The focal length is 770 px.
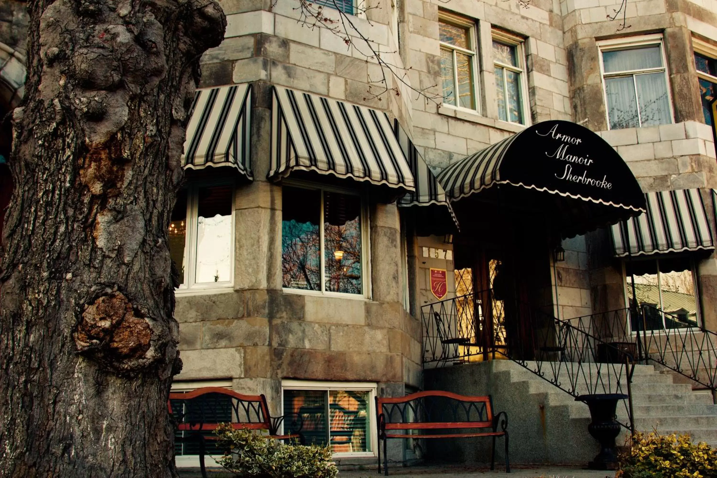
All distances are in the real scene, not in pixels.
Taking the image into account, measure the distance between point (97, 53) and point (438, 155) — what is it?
948 centimetres

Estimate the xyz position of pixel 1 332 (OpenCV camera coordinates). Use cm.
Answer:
(-195, 51, 419)

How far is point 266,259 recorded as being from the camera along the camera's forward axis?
31.4ft

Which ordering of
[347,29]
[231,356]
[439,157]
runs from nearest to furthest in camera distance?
[231,356] → [347,29] → [439,157]

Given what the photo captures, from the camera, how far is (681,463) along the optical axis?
273 inches

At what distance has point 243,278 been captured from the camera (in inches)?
375

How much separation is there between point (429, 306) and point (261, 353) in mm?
4046

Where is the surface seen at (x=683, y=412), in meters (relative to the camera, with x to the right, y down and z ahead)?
(4.52, 2.41, 10.67)

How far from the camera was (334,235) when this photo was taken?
10.4 metres

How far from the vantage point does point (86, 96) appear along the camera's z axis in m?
4.40

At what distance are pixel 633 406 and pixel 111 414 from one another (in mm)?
8190

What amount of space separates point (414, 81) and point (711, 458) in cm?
840

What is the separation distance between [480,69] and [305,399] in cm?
793

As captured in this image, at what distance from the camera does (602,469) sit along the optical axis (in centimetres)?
912

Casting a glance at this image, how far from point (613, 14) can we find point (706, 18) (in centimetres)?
188

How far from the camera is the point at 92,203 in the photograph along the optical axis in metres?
4.32

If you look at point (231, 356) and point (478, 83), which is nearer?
point (231, 356)

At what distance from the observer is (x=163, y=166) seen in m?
4.65

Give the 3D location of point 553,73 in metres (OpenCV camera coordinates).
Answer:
(3.96, -3.35, 15.55)

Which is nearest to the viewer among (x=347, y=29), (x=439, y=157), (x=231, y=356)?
(x=231, y=356)

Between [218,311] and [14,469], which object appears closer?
[14,469]

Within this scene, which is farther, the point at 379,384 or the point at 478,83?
the point at 478,83

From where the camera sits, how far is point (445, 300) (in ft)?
39.6
